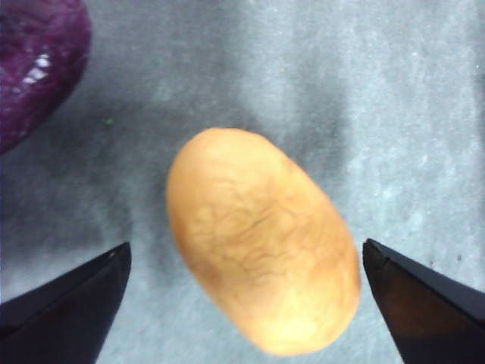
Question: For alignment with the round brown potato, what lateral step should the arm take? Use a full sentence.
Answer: The side offset from the fingertips to the round brown potato works out to 4 millimeters right.

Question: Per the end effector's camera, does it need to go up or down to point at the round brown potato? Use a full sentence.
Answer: To point straight at the round brown potato, the robot's hand shifts in its camera picture up.

